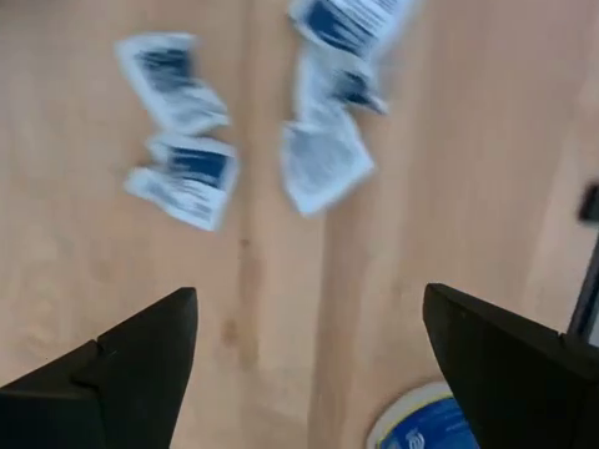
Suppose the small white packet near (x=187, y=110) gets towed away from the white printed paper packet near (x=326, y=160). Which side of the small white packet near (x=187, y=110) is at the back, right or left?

Right.

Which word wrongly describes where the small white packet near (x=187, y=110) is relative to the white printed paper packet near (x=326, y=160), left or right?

Right.

